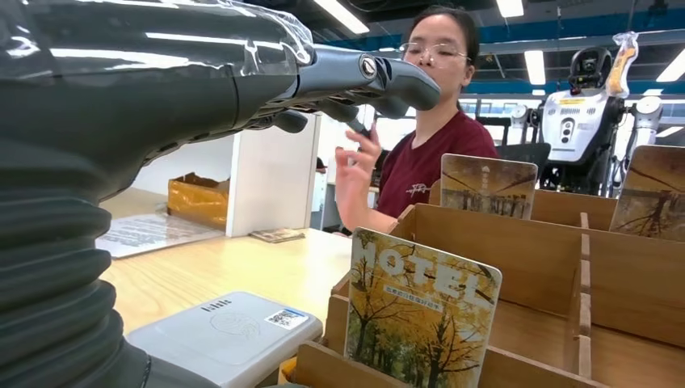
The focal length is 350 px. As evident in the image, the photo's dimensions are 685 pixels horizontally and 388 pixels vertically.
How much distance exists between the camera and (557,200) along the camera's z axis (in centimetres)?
17.2

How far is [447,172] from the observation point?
0.579ft

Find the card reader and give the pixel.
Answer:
(219, 333)
